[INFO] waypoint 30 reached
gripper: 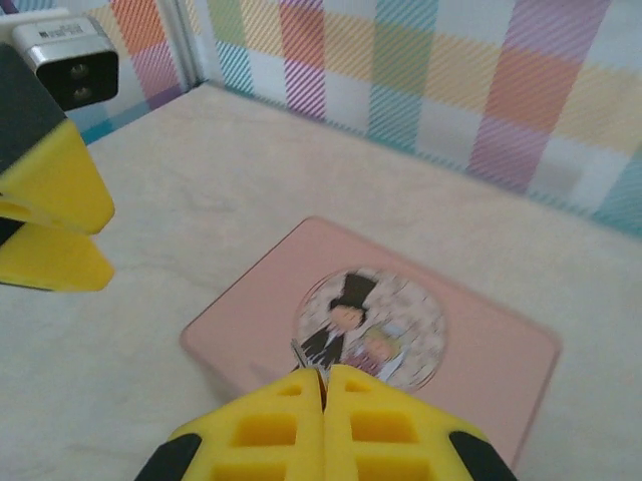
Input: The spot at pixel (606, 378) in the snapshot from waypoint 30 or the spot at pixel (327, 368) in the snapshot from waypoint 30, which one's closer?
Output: the spot at pixel (327, 368) in the snapshot from waypoint 30
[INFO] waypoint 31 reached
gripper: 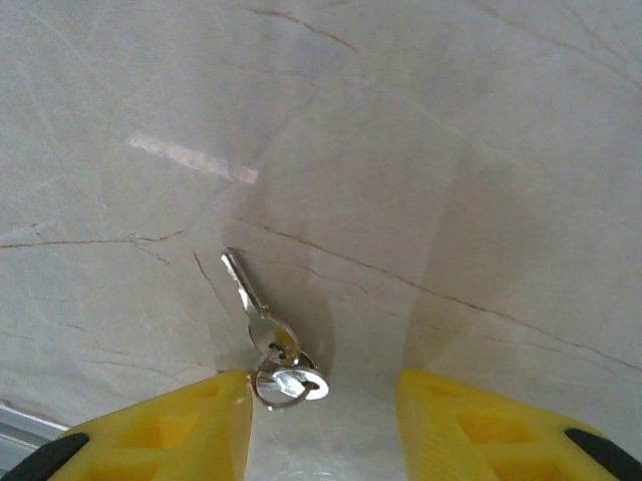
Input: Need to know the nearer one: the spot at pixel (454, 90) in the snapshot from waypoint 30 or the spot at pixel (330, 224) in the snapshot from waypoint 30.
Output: the spot at pixel (330, 224) in the snapshot from waypoint 30
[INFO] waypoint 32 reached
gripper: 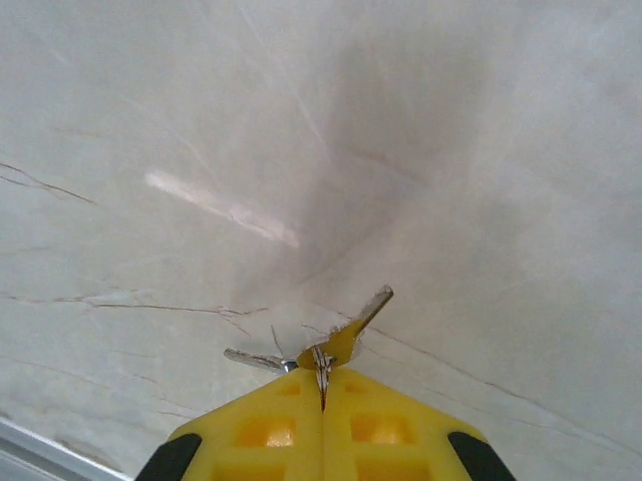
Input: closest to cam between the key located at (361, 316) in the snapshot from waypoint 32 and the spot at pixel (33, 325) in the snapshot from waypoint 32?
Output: the key located at (361, 316) in the snapshot from waypoint 32
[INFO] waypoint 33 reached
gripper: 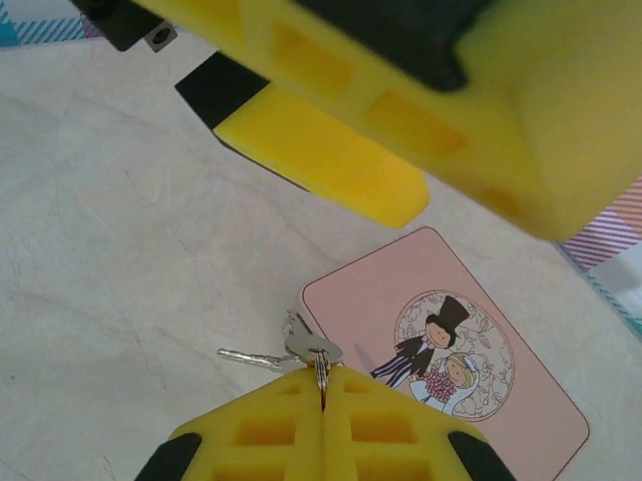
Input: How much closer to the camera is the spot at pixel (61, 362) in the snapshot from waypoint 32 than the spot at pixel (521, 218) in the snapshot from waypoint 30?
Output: 37.6 cm
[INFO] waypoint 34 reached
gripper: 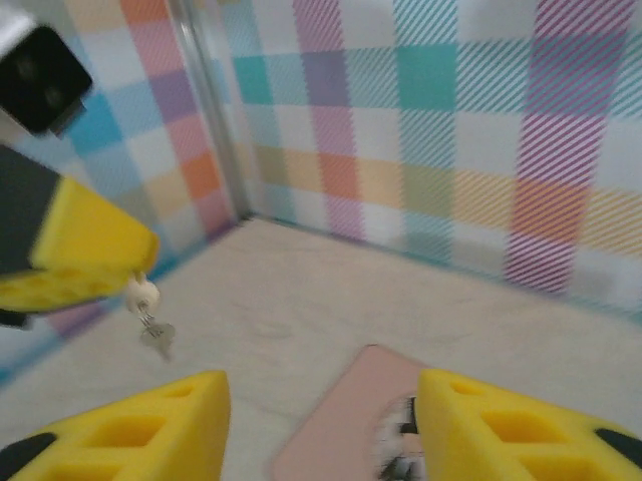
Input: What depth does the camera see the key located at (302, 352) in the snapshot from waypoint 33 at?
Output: about 9.8 cm
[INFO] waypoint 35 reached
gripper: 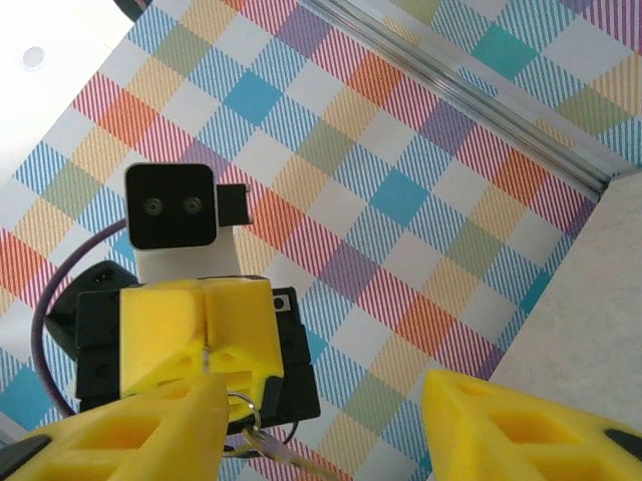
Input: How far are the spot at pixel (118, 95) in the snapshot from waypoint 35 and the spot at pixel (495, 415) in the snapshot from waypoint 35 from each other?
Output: about 87.2 cm
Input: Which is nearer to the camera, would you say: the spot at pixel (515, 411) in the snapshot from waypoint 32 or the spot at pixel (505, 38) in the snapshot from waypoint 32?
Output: the spot at pixel (505, 38) in the snapshot from waypoint 32
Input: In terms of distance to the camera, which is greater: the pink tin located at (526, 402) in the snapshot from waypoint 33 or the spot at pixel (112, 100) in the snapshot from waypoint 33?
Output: the spot at pixel (112, 100) in the snapshot from waypoint 33
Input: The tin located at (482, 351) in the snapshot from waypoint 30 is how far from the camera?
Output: about 28.7 cm
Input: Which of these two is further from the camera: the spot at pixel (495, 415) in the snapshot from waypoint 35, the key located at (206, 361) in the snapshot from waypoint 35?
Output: the key located at (206, 361) in the snapshot from waypoint 35
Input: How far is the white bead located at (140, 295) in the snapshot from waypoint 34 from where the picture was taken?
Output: about 15.2 cm
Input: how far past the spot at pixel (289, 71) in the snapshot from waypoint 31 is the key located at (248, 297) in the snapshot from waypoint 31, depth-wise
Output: about 2.1 cm
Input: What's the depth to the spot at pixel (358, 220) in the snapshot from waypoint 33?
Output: about 51.0 cm
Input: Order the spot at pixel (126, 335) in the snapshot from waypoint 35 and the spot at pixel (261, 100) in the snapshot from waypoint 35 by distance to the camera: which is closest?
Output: the spot at pixel (126, 335) in the snapshot from waypoint 35
